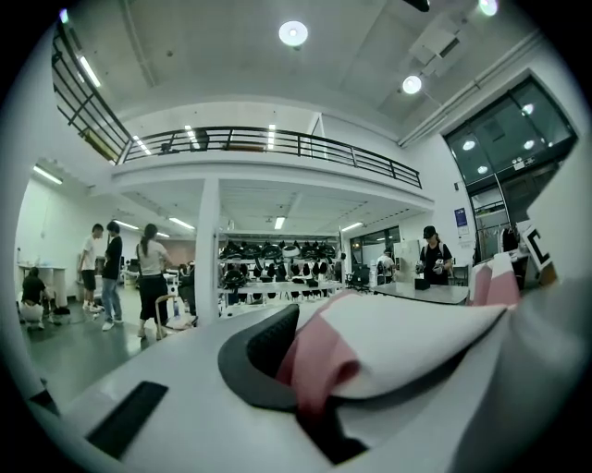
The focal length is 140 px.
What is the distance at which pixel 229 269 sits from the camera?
2.37 metres

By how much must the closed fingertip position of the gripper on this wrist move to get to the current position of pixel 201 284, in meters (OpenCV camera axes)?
(-1.291, 0.606, 1.488)

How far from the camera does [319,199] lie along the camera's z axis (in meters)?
3.37

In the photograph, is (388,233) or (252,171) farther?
(388,233)

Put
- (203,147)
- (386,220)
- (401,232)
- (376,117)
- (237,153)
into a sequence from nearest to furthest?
(237,153)
(203,147)
(376,117)
(401,232)
(386,220)

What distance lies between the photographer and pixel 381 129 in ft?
10.88

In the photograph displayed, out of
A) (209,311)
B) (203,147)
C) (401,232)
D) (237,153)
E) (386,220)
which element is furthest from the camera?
(386,220)

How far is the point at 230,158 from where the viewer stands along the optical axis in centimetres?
188.7

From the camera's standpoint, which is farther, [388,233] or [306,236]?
[388,233]

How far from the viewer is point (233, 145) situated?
7.673 feet

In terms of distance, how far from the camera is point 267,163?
2.04 meters

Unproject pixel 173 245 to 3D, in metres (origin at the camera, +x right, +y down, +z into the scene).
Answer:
(-6.249, 0.533, 5.701)

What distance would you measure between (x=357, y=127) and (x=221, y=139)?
364.6 cm

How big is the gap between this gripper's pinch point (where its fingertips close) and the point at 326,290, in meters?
2.88

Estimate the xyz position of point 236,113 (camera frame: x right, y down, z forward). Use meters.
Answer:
(-2.296, -4.568, 4.023)

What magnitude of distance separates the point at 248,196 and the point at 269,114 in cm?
381.8

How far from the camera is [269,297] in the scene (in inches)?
95.14

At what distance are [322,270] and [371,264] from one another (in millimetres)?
3609

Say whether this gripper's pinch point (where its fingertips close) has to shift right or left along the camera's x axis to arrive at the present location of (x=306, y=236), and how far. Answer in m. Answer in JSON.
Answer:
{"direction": "right", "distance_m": 0.148}

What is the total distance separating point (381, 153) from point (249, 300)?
197.33 inches

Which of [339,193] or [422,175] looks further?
[422,175]

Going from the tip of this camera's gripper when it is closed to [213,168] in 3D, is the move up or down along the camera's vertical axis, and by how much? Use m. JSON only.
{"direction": "up", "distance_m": 1.098}

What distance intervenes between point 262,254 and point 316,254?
86.0cm

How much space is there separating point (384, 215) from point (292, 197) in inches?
139.63

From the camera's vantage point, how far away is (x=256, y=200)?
3319 mm

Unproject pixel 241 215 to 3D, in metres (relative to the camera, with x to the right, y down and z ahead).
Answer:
(-1.817, -0.622, 4.371)

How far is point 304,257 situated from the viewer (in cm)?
211.9
